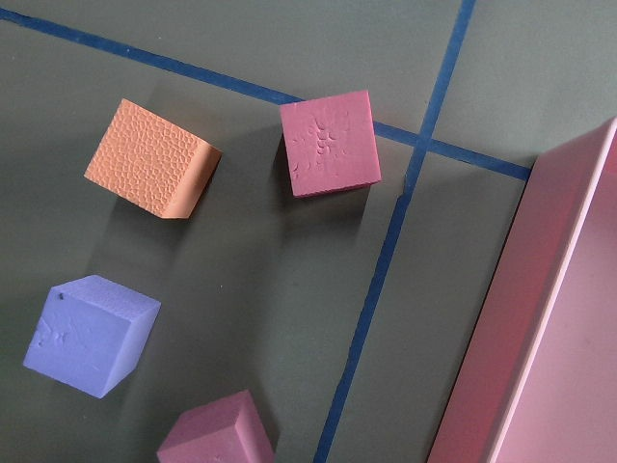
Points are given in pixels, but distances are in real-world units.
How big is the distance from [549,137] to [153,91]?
310 mm

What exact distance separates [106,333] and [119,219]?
3.71 inches

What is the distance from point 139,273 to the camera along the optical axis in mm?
354

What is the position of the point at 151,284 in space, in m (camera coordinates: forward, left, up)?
(0.354, 0.125, -0.043)

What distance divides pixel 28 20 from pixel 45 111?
7.2 cm

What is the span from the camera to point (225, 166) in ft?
1.144

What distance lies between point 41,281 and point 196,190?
150 millimetres

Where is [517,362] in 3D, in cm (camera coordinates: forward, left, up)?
(26.5, -12.4, -7.9)

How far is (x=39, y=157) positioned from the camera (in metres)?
0.353

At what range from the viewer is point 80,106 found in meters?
0.350

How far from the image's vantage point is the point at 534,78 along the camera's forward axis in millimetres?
341

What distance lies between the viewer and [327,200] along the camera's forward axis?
34.8cm

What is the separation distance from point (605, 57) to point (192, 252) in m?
0.354

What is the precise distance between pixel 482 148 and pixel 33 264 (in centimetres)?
36.7

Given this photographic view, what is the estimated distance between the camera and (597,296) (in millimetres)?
343

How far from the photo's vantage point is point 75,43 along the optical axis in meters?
0.349

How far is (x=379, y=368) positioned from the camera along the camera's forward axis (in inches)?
13.89

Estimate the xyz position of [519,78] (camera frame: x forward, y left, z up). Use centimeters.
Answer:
(34.2, -16.2, 11.6)
